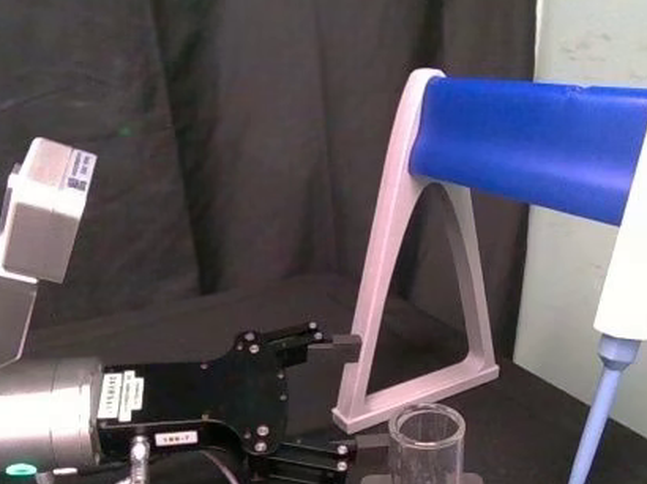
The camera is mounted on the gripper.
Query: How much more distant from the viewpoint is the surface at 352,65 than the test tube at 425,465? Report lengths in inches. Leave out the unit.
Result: 26.0
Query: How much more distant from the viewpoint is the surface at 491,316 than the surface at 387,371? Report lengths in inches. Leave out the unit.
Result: 14.9
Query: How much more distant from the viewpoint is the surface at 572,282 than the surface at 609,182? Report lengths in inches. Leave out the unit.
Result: 22.6
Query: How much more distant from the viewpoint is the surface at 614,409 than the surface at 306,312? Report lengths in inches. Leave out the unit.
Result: 5.0
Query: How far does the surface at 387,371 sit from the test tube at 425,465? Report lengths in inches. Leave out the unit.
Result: 18.8
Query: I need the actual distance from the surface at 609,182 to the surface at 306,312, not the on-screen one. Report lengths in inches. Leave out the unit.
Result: 18.5
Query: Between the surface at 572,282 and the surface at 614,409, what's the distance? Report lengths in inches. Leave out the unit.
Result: 7.8
